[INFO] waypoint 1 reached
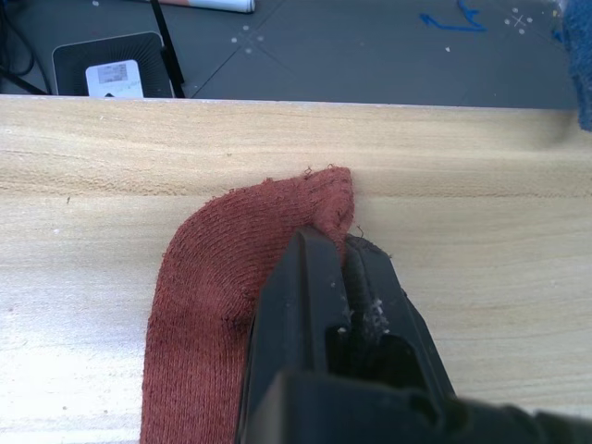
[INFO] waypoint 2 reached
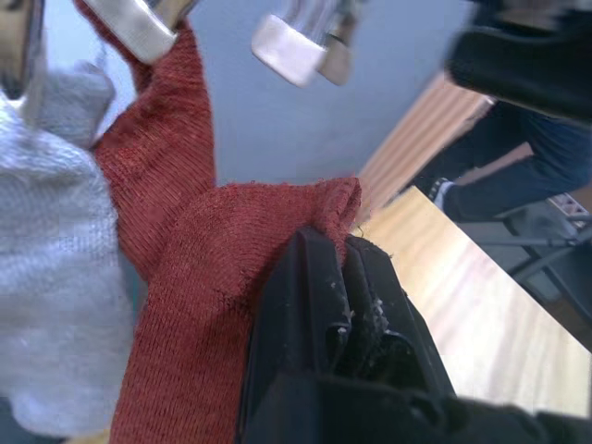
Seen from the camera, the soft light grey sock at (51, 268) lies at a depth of 4 inches.
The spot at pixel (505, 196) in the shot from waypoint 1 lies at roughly 5 inches from the camera.
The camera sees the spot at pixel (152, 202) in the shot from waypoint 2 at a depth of 4 inches.
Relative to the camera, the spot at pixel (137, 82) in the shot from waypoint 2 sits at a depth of 4 inches.
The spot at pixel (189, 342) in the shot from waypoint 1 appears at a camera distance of 4 inches.
